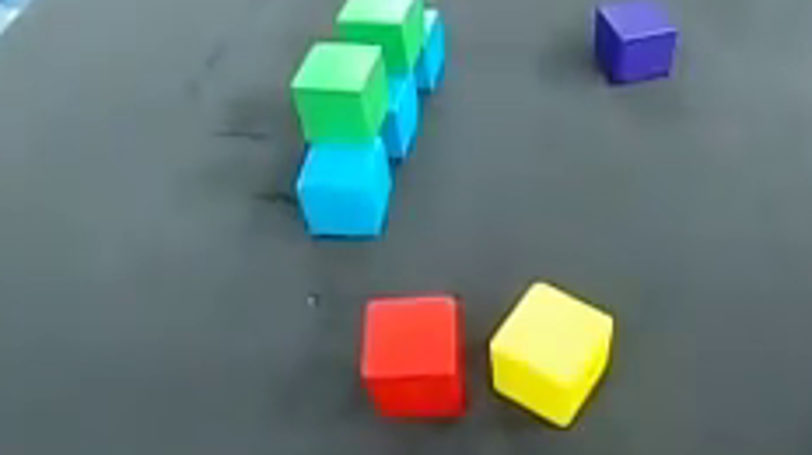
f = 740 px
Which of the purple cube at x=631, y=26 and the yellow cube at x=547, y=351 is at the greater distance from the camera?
purple cube
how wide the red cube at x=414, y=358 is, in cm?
3.2
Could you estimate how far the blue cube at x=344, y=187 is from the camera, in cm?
28.1
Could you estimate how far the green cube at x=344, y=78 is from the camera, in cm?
27.5
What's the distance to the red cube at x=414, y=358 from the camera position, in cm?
23.1
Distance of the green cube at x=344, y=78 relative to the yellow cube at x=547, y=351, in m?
0.131
